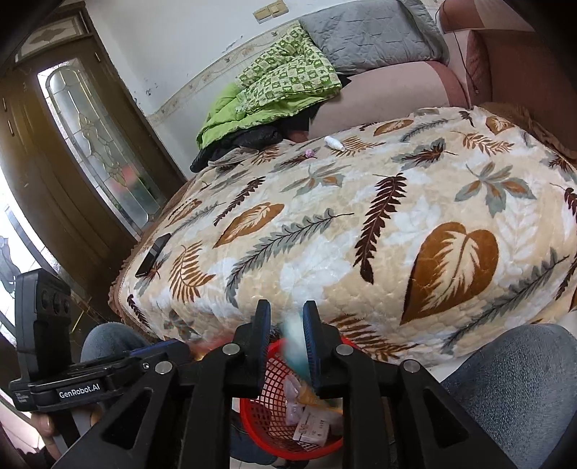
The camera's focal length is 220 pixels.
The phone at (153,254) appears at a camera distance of 58.2 cm.
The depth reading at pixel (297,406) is 31.9 cm.
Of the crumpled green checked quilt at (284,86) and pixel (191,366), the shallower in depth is pixel (191,366).
